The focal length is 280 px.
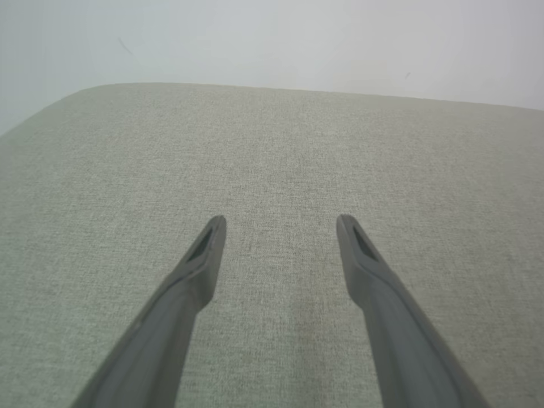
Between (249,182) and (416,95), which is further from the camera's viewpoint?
(416,95)

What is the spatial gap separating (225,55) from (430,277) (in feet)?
1.904

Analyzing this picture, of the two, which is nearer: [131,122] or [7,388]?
[7,388]

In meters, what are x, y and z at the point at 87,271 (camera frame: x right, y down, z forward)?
(-0.114, 0.042, 0.169)

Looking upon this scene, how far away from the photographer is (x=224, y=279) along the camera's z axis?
0.551 ft

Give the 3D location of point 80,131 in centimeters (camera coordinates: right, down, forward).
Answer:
(-20.4, -7.7, 29.6)

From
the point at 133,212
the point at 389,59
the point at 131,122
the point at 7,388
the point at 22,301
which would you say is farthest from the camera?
the point at 389,59

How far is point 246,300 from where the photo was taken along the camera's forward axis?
0.522 feet

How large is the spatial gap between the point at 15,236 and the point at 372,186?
0.267m

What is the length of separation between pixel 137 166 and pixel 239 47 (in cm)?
44.1

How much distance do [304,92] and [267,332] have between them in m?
0.351

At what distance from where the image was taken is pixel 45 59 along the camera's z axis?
577mm

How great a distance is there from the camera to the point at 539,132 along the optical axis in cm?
32.9

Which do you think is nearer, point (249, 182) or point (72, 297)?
point (72, 297)

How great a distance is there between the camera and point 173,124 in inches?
11.95

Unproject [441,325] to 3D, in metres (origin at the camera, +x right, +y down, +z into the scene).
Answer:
(0.098, 0.070, 0.151)

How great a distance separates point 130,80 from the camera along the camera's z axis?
2.006 feet

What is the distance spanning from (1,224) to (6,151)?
0.399ft

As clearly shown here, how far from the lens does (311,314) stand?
0.155 metres

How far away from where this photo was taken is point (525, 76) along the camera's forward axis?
1.852 ft

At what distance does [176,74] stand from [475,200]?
0.604 metres

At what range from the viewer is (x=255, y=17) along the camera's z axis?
1.784ft

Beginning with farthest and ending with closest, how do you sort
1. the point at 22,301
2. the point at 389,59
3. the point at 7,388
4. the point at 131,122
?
the point at 389,59 > the point at 131,122 > the point at 22,301 > the point at 7,388
